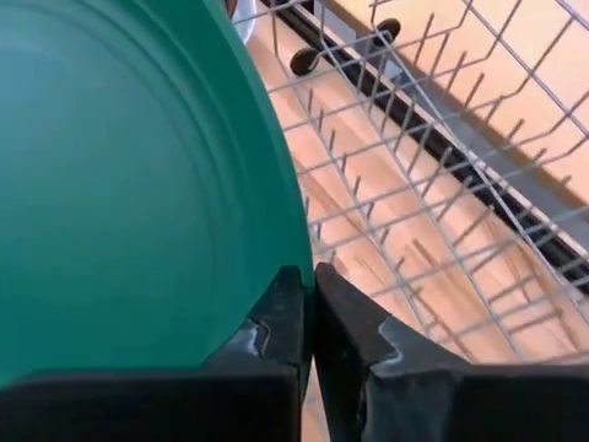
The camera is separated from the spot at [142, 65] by 119 mm.
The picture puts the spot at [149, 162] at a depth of 128 mm.
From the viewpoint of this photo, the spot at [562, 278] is 462 mm away.
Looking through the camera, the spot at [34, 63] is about 125 mm away.
